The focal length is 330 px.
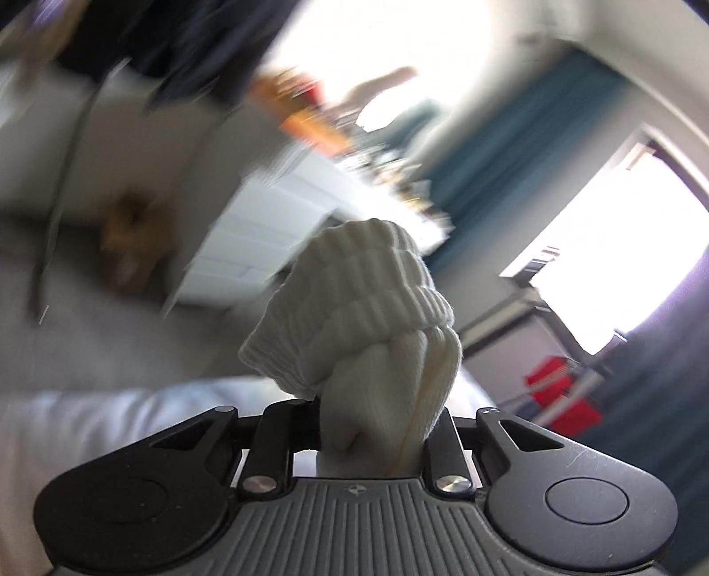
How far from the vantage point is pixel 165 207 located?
105.0 cm

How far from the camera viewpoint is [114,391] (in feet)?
2.286

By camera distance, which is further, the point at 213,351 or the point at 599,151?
the point at 599,151

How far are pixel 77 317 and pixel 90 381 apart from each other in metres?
0.211

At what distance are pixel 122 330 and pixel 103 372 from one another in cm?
17.0

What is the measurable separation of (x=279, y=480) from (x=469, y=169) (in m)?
2.025

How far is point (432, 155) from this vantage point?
1870 mm

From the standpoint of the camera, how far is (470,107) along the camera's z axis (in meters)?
1.672

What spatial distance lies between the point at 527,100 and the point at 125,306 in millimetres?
2352

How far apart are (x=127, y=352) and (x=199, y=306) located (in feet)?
1.236

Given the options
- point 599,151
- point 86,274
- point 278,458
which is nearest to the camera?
point 278,458

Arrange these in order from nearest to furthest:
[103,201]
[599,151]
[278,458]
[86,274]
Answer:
[278,458] < [86,274] < [103,201] < [599,151]

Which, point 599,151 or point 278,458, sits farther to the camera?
point 599,151

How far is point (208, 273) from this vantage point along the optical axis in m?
1.087

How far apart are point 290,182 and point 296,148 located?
0.414ft

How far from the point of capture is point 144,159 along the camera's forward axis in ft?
3.153

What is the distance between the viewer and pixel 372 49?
110.7cm

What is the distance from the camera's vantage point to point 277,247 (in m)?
1.181

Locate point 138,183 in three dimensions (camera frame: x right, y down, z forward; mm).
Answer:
(-855, -479, 1022)

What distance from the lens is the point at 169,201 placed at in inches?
41.52

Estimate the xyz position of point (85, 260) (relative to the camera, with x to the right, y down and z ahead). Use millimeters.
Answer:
(-923, -156, 833)

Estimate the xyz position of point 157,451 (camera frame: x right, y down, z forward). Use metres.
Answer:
(-0.048, 0.035, 0.063)

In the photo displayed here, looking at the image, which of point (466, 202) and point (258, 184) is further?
point (466, 202)
